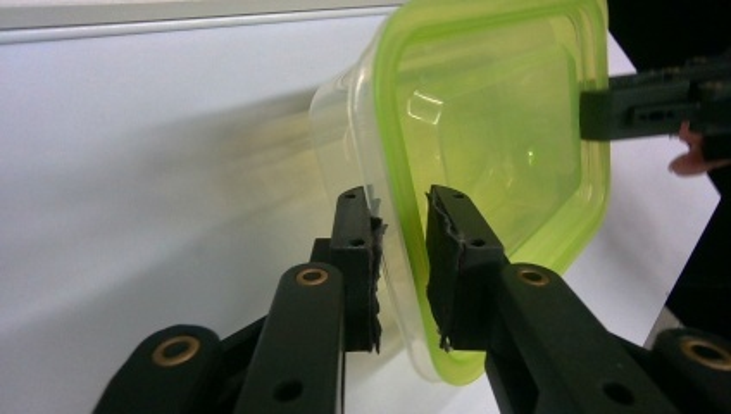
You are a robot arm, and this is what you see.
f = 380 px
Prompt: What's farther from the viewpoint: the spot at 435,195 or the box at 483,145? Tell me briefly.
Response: The box at 483,145 lies farther out.

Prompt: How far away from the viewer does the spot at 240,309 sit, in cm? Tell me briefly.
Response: Around 12.7 centimetres.

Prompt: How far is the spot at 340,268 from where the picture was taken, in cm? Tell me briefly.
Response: The depth is 7.8 centimetres.

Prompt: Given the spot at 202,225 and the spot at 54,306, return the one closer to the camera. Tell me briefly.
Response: The spot at 54,306 is the nearer one.

